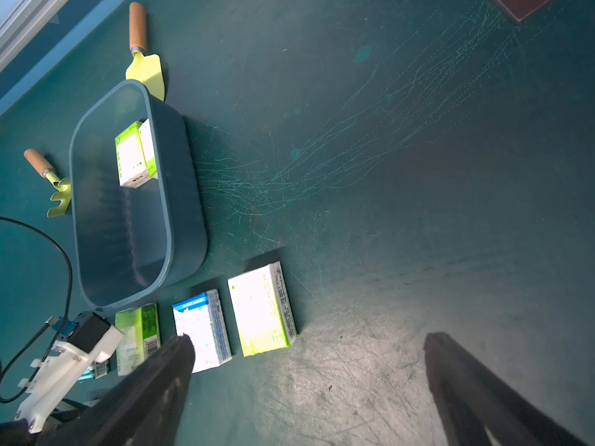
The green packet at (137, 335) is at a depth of 32.5 cm.
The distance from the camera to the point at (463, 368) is 7.6 cm.
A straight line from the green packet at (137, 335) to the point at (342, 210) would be 29.4 cm long.
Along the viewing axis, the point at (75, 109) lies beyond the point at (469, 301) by 27.4 cm.
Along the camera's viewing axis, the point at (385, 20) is 24.2 cm out.
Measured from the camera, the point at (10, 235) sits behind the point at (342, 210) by 29.5 cm.
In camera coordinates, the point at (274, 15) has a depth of 30.0 cm.
